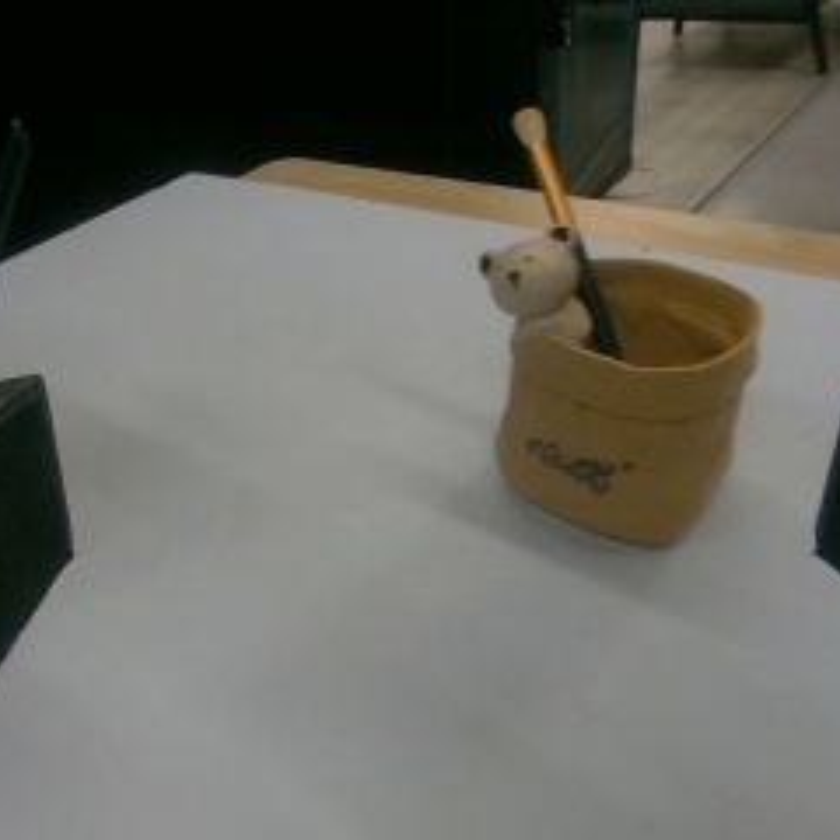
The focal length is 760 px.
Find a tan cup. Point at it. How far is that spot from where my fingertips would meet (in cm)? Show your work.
Where the fingertips would meet: pixel (447, 464), depth ≈ 11.2 cm
Tan cup: pixel (617, 425), depth ≈ 23.8 cm
Ahead = object depth - fingertip depth = 23.8 - 11.2 = 12.6 cm
Right of the fingertips ≈ 6.3 cm
Down from the fingertips ≈ -0.5 cm
Total distance = √(ahead² + right² + down²) = √(12.6² + 6.3² + (-0.5)²) = 14.1 cm
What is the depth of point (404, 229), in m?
0.507
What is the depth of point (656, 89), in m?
2.969
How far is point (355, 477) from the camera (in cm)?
31.7
